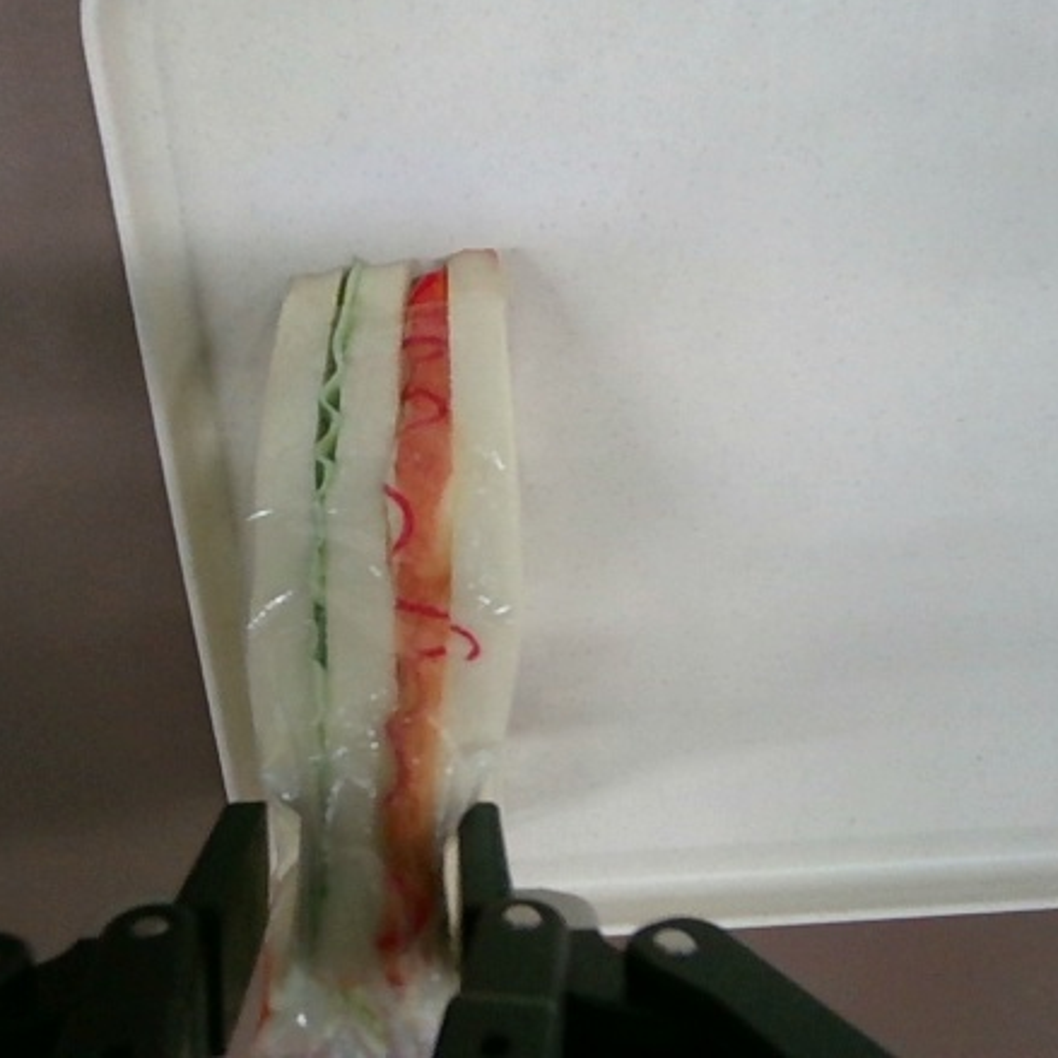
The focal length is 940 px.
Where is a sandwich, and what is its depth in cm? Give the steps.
Location: (384, 601)
Edge pixels: (246, 652), (516, 656)
Size in pixels = sqrt((516 - 246)^2 + (656 - 652)^2) = 270 px
True size ≈ 4.9 cm
Depth = focal length * true size / size in pixels = 940 * 4.9 / 270 = 17.1 cm
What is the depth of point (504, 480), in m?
0.18
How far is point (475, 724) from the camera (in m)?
0.16
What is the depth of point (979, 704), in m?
0.25
